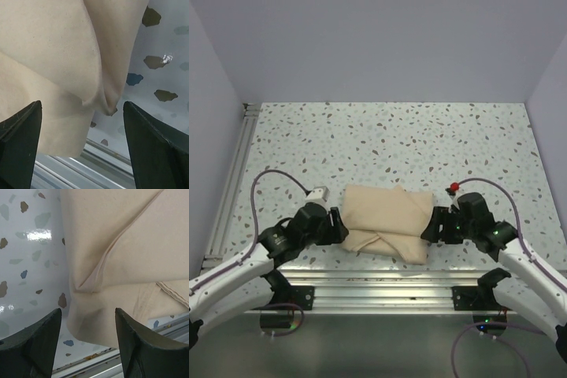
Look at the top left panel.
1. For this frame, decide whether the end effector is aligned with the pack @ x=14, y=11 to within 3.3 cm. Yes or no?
No
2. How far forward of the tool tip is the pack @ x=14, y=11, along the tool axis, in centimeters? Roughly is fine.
Close to 5 cm.
